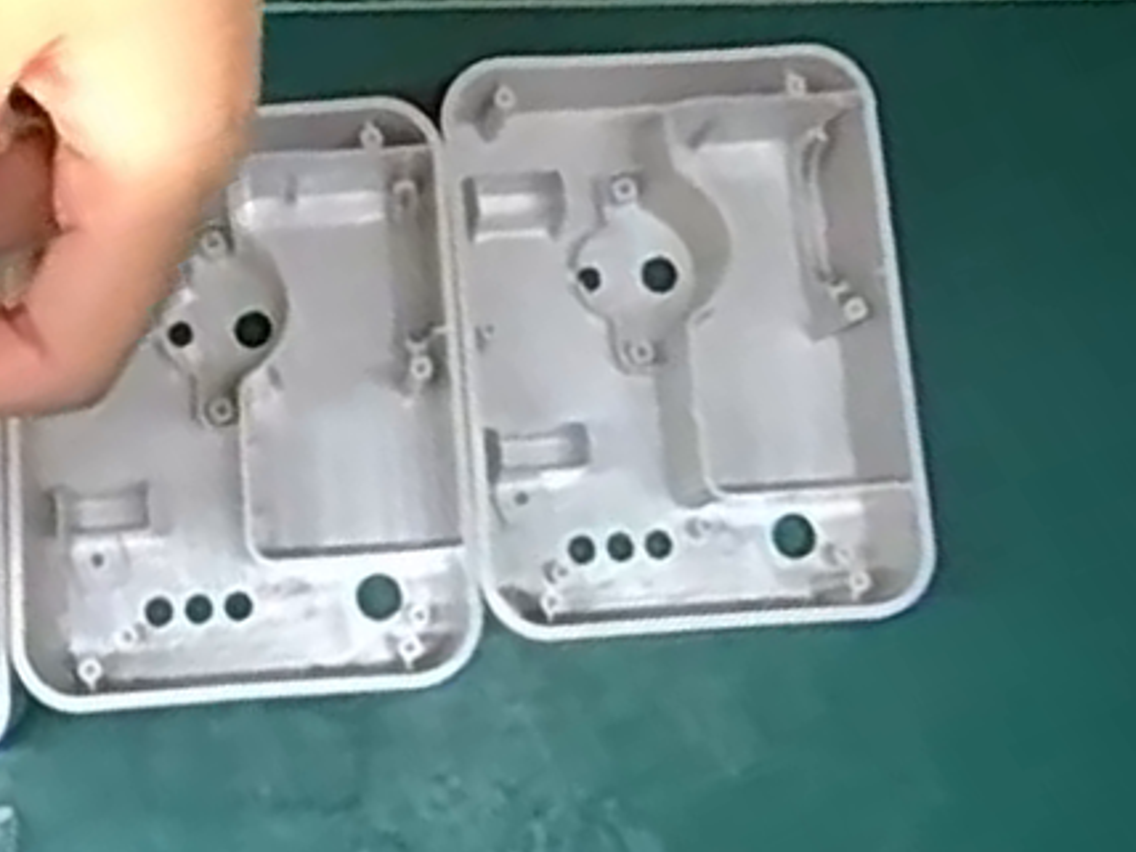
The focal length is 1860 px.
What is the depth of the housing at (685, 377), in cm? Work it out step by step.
Edges: (685, 50), (685, 632)
Real size ≈ 13.4 cm
Size in pixels = 632 - 50 = 582 px
Distance from the camera = focal length × real size / size in pixels = 1860 × 13.4 / 582 = 42.8 cm
